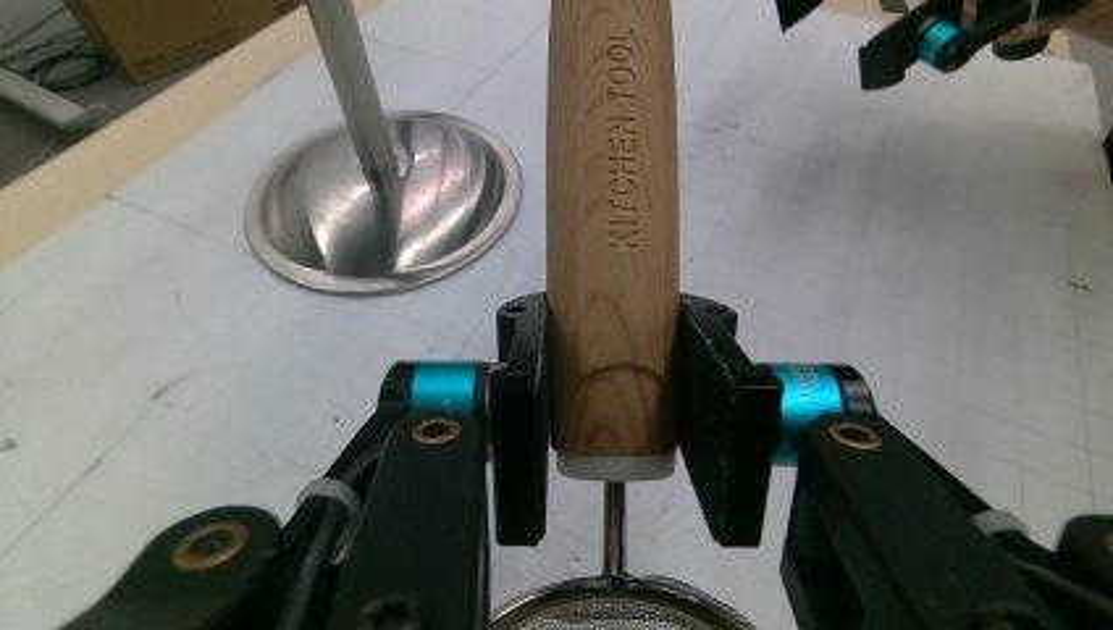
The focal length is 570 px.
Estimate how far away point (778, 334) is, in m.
0.26
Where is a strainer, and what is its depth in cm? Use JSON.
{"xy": [612, 599], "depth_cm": 9.1}
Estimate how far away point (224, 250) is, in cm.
29.0
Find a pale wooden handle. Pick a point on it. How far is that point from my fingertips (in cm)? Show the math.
Where the fingertips would meet: at (605, 352), depth ≈ 11.4 cm
Pale wooden handle: at (612, 290), depth ≈ 8.4 cm
Forward = object depth - fingertip depth = 8.4 - 11.4 = -3.0 cm
Right of the fingertips ≈ -0.1 cm
Down from the fingertips ≈ -1.1 cm
Total distance = √(forward² + right² + down²) = √((-3.0)² + (-0.1)² + (-1.1)²) = 3.2 cm
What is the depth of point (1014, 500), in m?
0.22
